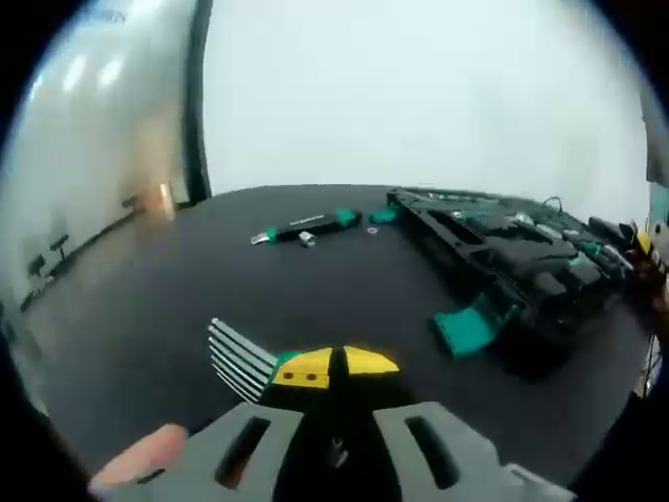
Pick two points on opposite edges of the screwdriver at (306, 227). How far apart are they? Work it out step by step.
True span ≈ 15.7 cm
Edge pixels: (251, 243), (360, 213)
Span in the image = √((360 - 251)² + (243 - 213)²) = 113 px
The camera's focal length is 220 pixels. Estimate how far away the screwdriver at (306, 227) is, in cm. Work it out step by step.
Distance = focal length × true span / span in the image = 220 × 15.7 / 113 = 30.6 cm
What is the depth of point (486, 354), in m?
0.116
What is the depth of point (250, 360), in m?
0.109
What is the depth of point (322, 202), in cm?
41.7
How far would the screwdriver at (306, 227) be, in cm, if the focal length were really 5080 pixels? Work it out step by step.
Distance = focal length × true span / span in the image = 5080 × 15.7 / 113 = 705.8 cm
